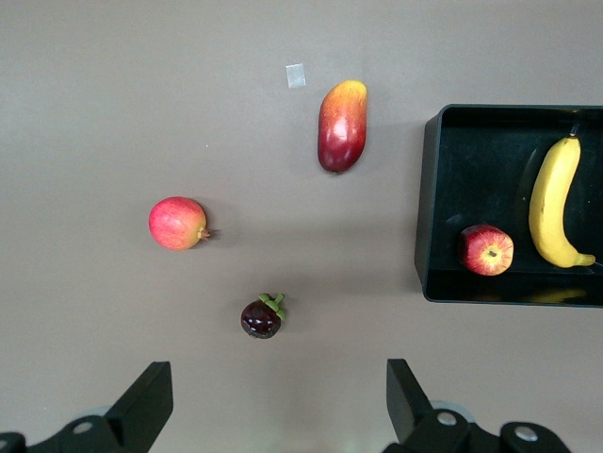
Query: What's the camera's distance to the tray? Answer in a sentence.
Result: From the lens, the tray is about 45.3cm away.
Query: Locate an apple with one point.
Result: (486, 249)
